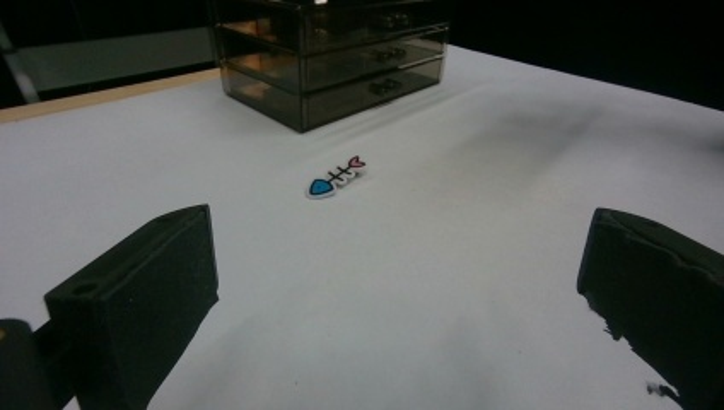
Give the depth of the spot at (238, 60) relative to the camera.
0.362 metres
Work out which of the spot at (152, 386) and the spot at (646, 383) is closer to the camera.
the spot at (152, 386)
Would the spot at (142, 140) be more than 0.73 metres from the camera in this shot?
no
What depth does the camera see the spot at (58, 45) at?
1.368 metres
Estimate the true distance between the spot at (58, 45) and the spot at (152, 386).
1.808 metres
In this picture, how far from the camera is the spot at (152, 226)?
0.078 metres
